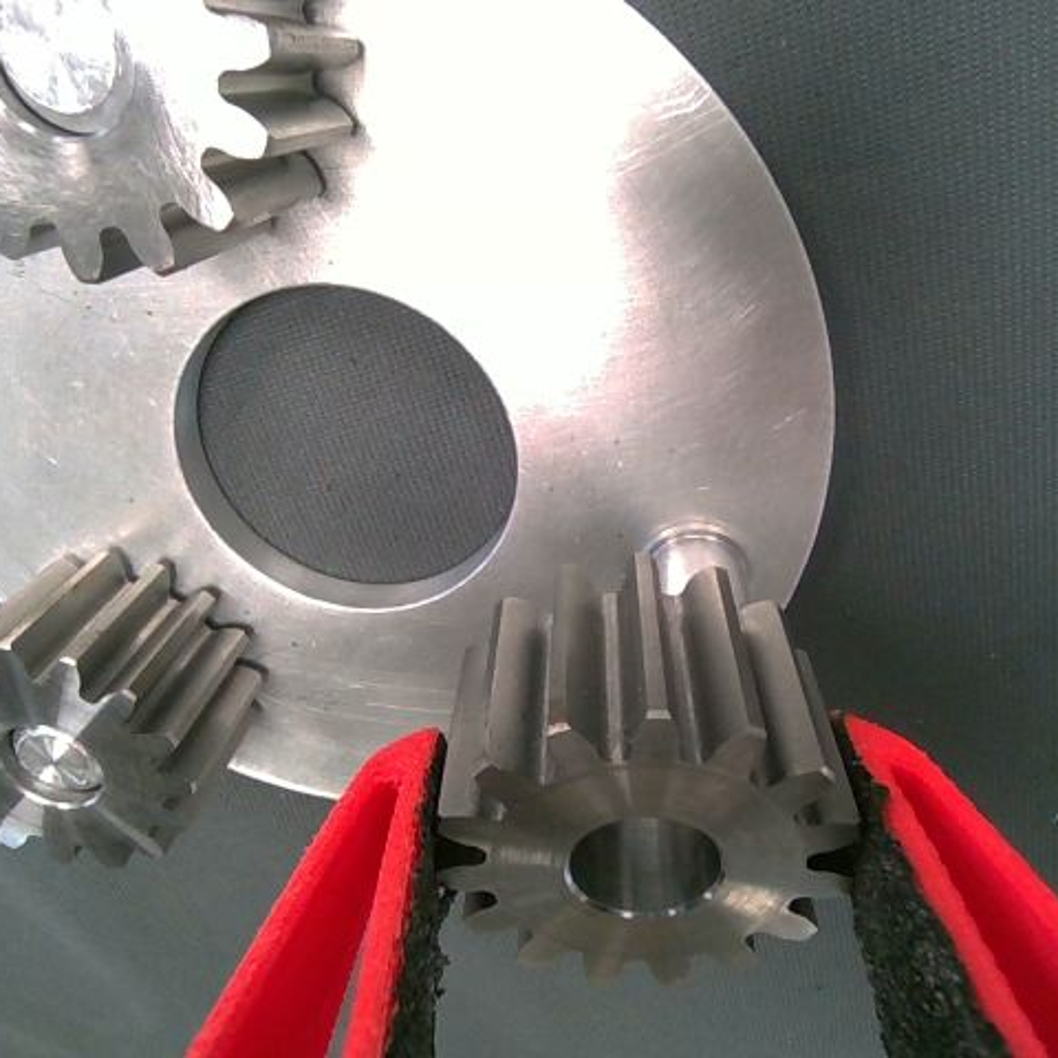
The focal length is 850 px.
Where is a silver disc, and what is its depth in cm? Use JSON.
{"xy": [549, 188], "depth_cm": 10.1}
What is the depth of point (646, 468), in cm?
11.8
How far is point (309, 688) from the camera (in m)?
0.140
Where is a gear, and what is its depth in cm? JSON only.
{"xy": [84, 710], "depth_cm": 11.1}
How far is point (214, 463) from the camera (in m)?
0.129
